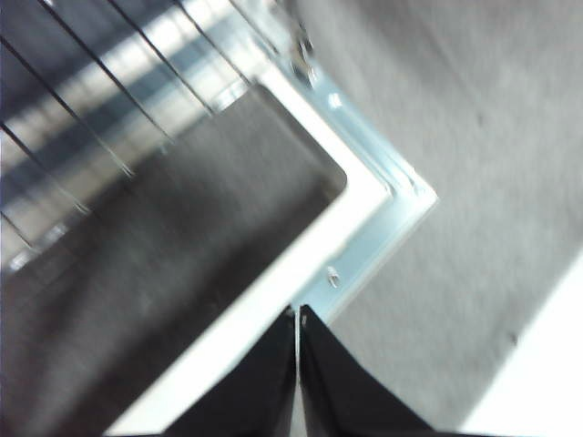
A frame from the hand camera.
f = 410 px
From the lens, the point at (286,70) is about 0.290 metres away.
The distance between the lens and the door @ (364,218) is 0.240 metres.
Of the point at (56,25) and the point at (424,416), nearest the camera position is the point at (56,25).
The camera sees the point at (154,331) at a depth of 0.239 metres.
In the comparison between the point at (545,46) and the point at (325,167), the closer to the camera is the point at (325,167).
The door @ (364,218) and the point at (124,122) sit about 0.159 metres from each other.
